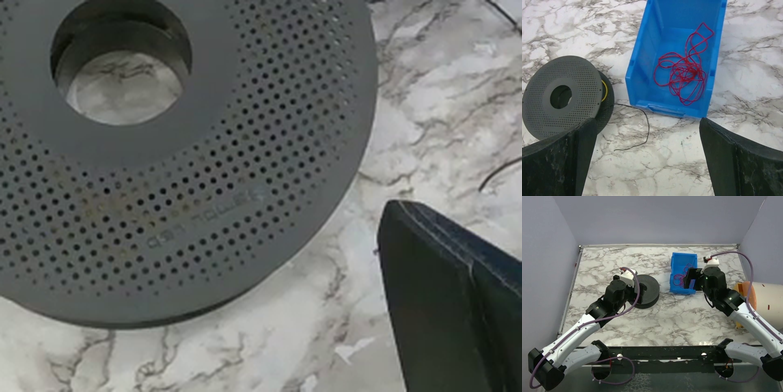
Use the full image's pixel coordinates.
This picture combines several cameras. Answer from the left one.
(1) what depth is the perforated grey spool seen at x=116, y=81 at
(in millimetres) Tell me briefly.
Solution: Looks like 371 mm.
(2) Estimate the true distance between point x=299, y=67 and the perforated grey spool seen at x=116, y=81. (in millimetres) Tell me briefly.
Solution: Approximately 100 mm.
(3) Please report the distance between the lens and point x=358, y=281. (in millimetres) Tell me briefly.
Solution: 367 mm, roughly.
